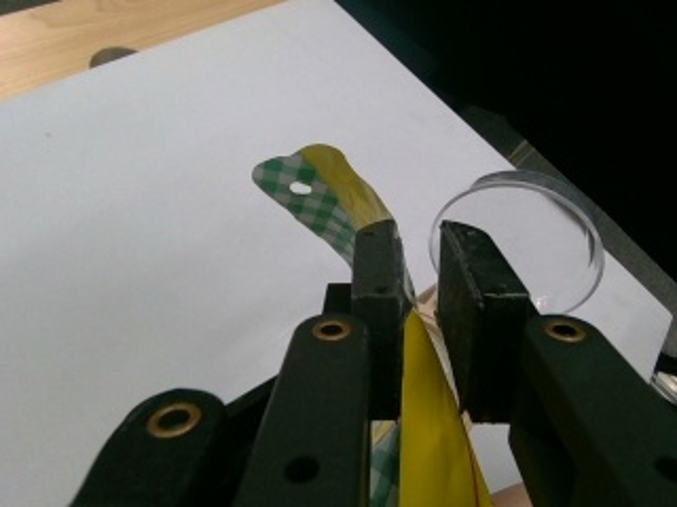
Question: whether the surface at 144,34 is farther from the viewer than the surface at 536,250
Answer: yep

Question: The surface at 496,214 or the surface at 202,172, which one's closer?
Answer: the surface at 496,214

Question: Estimate the camera's range to the surface at 248,36. (Unit: centimeters) Roughly is fine.
Answer: 43 cm

Question: Please tell me the depth of the surface at 212,233 as seen from the camera. (Unit: centimeters) Roughly is fine.
Answer: 33 cm

